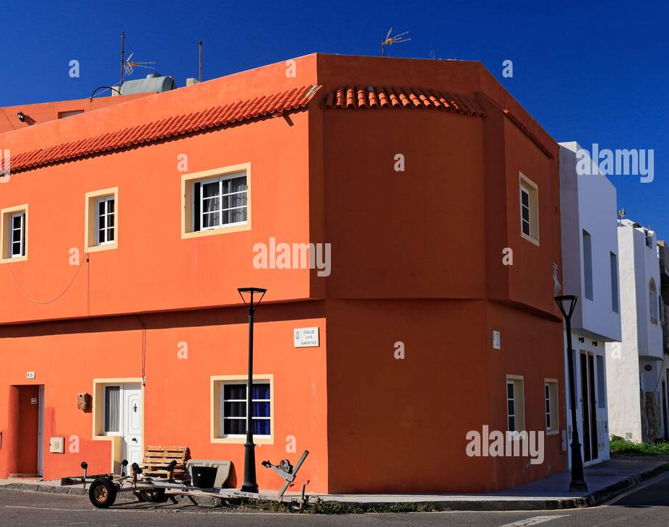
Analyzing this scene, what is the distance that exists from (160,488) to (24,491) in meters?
5.25

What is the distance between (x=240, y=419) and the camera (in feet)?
58.5

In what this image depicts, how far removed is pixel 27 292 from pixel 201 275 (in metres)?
5.52

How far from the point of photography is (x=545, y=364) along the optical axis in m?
22.0

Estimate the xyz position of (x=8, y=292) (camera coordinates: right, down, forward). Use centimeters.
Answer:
(-818, 71, 2144)

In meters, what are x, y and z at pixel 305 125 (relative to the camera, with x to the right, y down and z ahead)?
(-0.56, -2.70, 17.17)

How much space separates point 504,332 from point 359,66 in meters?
6.34

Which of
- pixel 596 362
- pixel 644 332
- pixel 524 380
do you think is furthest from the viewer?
pixel 644 332

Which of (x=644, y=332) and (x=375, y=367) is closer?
(x=375, y=367)

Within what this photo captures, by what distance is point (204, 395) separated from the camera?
59.7ft

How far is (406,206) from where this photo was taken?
1734cm

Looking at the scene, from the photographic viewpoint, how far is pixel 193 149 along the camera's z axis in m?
18.7

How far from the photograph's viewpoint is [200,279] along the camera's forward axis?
1819 cm

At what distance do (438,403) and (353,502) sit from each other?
9.65 ft

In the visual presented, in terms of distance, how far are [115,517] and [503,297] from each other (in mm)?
8667

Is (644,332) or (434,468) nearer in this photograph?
(434,468)

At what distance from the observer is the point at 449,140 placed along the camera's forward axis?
1774 centimetres

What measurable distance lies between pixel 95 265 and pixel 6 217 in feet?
12.0

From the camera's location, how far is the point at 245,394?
17.8m

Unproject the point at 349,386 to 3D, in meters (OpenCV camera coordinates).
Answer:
(0.28, 2.36, 16.65)

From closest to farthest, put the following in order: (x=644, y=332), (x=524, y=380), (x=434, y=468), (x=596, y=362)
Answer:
(x=434, y=468) → (x=524, y=380) → (x=596, y=362) → (x=644, y=332)

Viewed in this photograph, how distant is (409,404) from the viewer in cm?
1686

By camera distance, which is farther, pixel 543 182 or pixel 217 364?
pixel 543 182
